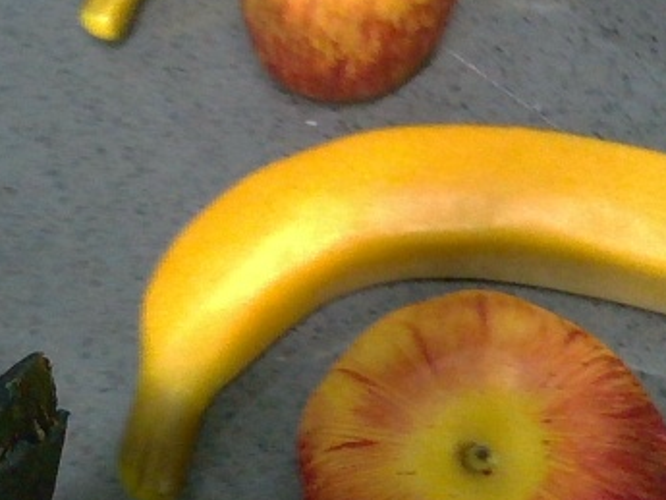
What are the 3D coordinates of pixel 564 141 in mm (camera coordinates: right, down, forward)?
(58, -27, 196)

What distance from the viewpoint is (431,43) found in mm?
232

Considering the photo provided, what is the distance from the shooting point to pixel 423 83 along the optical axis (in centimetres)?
25.1

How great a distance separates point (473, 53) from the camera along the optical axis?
25.6 centimetres

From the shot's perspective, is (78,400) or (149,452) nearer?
(149,452)

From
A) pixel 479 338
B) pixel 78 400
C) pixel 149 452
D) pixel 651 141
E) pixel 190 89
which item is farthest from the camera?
pixel 190 89

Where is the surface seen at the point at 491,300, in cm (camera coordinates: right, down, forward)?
(3.0, 0.9, 14.8)

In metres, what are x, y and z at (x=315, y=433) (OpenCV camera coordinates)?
(-0.003, 0.033, 0.143)

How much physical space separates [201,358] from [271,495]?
0.04 m

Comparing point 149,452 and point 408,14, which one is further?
point 408,14

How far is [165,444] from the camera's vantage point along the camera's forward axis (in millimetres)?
186

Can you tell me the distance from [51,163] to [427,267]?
129mm

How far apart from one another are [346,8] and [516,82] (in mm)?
73

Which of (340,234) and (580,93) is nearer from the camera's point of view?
(340,234)

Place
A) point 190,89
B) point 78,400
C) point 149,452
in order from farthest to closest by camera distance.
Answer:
point 190,89 → point 78,400 → point 149,452

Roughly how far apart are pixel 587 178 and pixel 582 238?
1.5cm

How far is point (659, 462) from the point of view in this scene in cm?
13.4

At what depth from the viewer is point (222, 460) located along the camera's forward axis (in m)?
0.20

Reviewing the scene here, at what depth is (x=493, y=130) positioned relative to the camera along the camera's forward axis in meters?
0.20

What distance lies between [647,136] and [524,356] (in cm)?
12.6

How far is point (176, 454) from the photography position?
0.19 metres

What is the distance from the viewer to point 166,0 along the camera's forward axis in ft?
0.92

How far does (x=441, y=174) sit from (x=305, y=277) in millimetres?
42
